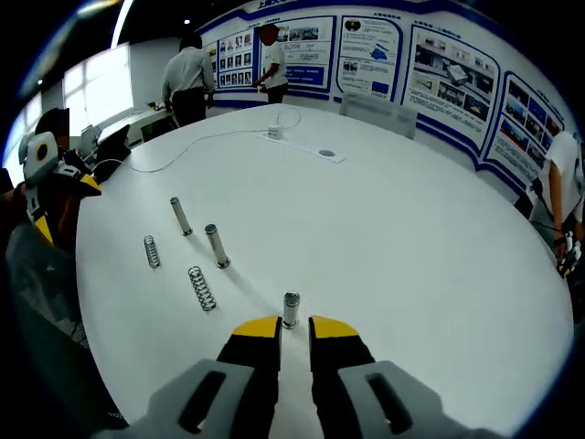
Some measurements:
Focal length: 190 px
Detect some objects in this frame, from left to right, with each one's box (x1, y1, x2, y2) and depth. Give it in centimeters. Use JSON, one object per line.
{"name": "metal coil spring", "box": [144, 235, 160, 268], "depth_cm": 20.3}
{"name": "silver metal pin", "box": [170, 197, 193, 236], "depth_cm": 20.0}
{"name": "metal coil spring", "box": [188, 266, 217, 312], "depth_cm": 17.4}
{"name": "silver metal pin", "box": [205, 224, 230, 269], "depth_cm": 20.4}
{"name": "white power adapter", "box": [268, 124, 283, 140], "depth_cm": 49.0}
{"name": "silver metal pin", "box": [282, 292, 301, 329], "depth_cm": 12.7}
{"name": "white chair", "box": [339, 93, 417, 139], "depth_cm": 80.9}

